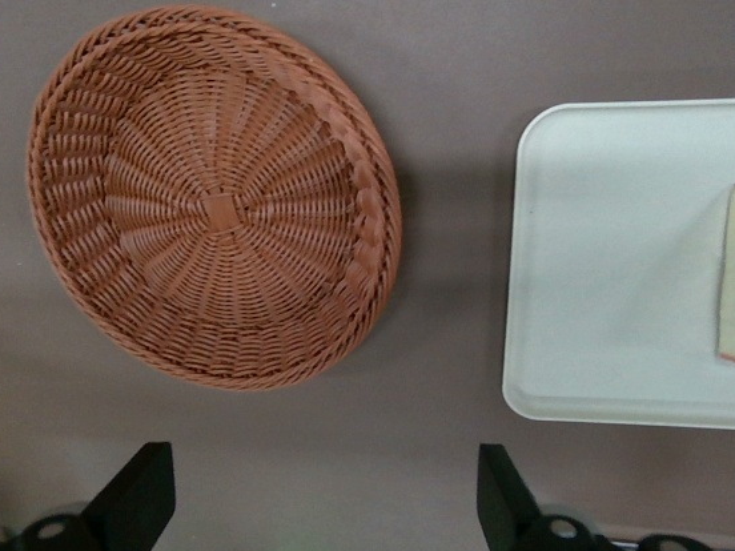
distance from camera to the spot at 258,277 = 443 millimetres.
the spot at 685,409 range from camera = 441 millimetres.
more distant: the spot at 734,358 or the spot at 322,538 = The spot at 322,538.
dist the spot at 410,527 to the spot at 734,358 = 344 millimetres.
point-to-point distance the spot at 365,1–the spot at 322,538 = 524 millimetres.
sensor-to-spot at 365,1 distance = 366 millimetres.
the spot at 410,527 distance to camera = 538 millimetres.
